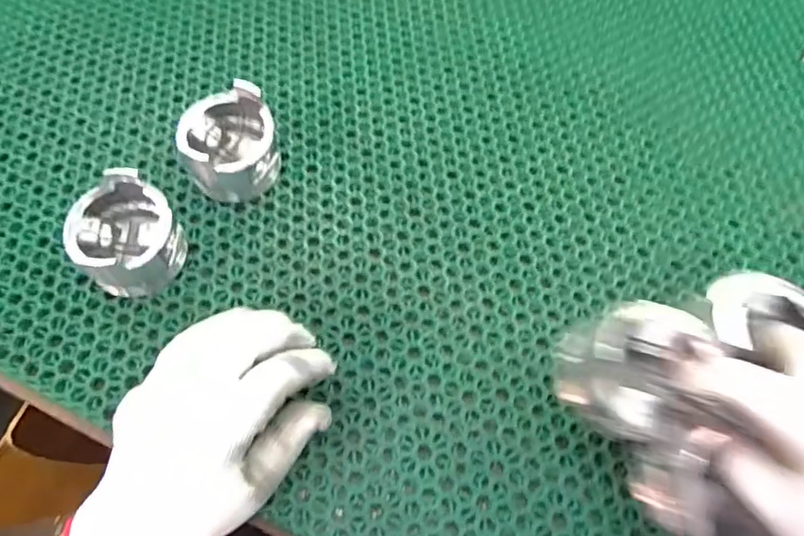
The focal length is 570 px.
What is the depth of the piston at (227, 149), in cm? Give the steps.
Edge pixels: (236, 79), (236, 204)
Actual span ~ 8.6 cm
Span in the image = 204 - 79 = 125 px
Depth = focal length * actual span / span in the image = 570 * 8.6 / 125 = 39.2 cm
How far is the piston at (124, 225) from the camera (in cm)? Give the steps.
Edge pixels: (79, 198), (176, 277)
Actual span ~ 8.1 cm
Span in the image = sqrt((176 - 79)**2 + (277 - 198)**2) = 125 px
Depth = focal length * actual span / span in the image = 570 * 8.1 / 125 = 36.9 cm
